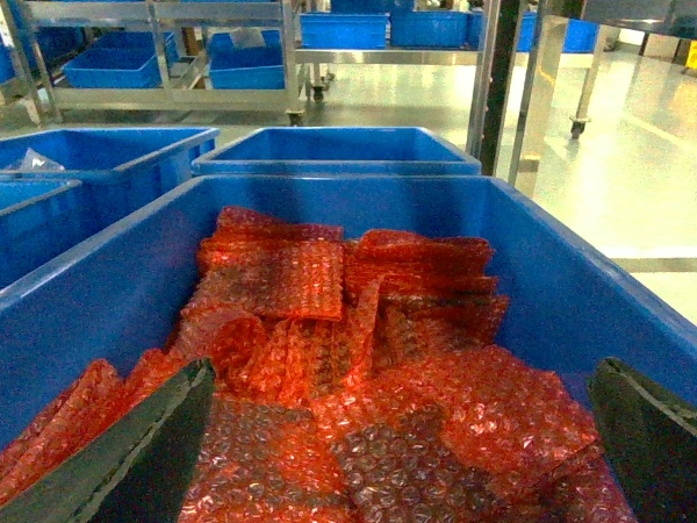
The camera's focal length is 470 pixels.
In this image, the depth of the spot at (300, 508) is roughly 213 mm.
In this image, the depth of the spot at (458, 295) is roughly 444 mm.
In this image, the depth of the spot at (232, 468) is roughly 231 mm.
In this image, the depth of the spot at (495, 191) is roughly 496 mm.
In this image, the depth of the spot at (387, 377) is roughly 300 mm.
